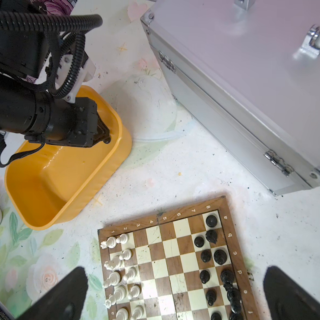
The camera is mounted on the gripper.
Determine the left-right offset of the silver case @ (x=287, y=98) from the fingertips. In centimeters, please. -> Best guess: 9.9 centimeters right.
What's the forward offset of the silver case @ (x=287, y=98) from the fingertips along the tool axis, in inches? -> 4.2 inches more.
